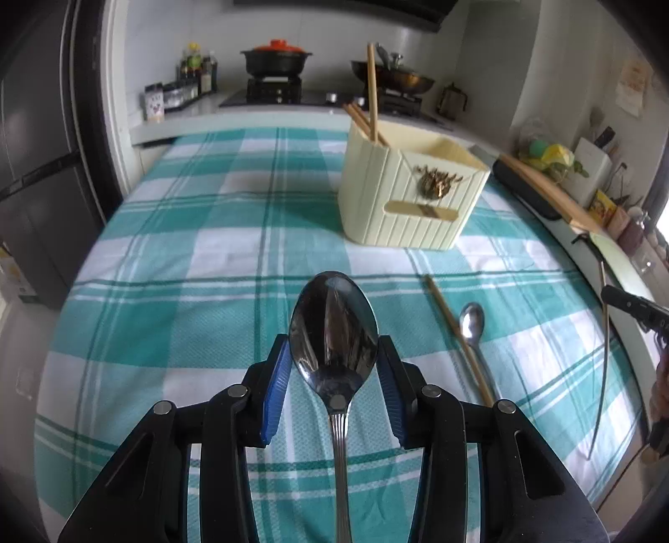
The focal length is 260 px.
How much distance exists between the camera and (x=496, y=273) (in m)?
0.315

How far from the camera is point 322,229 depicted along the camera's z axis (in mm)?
318

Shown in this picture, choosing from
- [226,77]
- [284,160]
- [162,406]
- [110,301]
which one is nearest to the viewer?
[162,406]

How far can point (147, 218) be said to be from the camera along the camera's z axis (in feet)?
0.970

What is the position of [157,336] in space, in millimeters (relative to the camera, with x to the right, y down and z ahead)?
(-157, 54, 190)

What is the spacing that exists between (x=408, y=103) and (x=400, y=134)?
0.640 meters

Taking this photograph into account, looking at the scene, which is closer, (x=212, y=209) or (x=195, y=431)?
(x=195, y=431)

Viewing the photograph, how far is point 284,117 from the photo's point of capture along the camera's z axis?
55.1 centimetres

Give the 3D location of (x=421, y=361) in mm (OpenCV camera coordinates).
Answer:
(80, 76, 213)

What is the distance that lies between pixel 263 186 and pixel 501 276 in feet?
1.250

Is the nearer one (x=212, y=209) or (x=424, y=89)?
(x=212, y=209)

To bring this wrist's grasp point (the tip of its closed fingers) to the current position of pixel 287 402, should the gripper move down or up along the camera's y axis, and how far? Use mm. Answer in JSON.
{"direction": "down", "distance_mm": 60}

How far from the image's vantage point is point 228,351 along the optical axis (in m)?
0.197

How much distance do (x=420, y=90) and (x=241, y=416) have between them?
1.013 meters

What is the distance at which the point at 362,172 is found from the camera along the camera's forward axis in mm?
251

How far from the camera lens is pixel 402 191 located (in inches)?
10.03

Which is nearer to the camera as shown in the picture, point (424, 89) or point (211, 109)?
point (211, 109)

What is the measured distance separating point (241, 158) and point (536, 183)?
68.7cm

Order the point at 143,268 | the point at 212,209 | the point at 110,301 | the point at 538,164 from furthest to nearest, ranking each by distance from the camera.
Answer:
1. the point at 538,164
2. the point at 212,209
3. the point at 143,268
4. the point at 110,301

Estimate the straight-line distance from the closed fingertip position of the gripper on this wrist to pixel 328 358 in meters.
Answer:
0.024

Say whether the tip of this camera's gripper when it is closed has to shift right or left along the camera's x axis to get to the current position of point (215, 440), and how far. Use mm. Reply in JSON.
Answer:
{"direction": "left", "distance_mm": 30}

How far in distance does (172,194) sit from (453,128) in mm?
914

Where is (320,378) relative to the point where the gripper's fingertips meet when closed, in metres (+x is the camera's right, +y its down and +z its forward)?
(-0.005, 0.008, -0.026)

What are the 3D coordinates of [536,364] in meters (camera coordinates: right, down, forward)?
(0.238, 0.103, 0.218)

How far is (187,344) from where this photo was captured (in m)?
0.193

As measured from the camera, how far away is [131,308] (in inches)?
7.95

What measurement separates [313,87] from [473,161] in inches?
39.36
